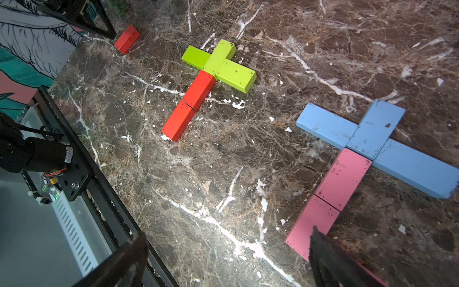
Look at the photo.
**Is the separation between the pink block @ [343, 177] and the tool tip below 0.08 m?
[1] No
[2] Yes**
[1]

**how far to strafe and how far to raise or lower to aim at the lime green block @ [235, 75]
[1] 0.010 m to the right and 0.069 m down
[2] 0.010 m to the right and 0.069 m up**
[2]

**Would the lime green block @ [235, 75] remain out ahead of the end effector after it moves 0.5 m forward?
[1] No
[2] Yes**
[1]

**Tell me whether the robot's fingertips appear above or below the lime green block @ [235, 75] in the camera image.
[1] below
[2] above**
[1]

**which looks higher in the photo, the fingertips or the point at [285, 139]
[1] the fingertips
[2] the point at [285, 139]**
[2]

